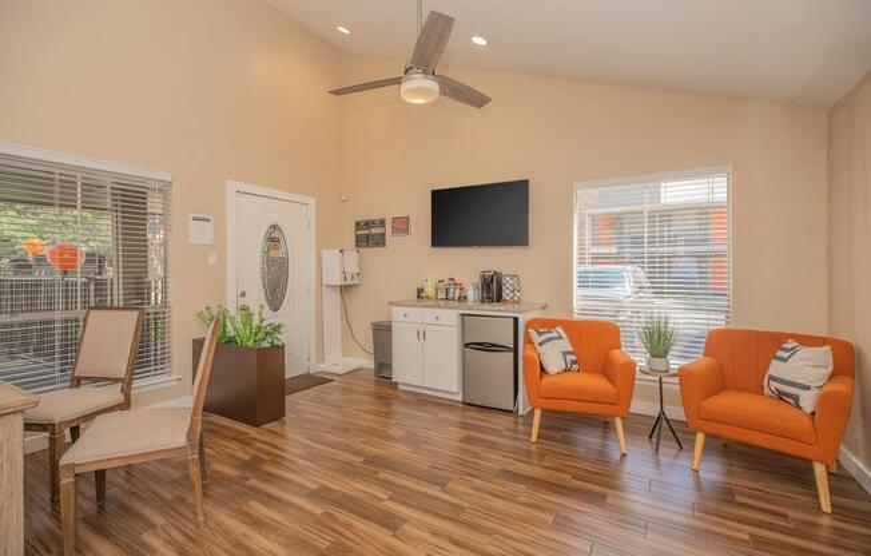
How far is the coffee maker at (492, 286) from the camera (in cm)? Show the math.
Edge pixels: (490, 270), (490, 303)
Real size: about 34.4 cm
Size in the image = 303 - 270 = 33 px
Focal length: about 420 px
Distance from the camera = focal length * real size / size in the image = 420 * 34.4 / 33 = 437.8 cm
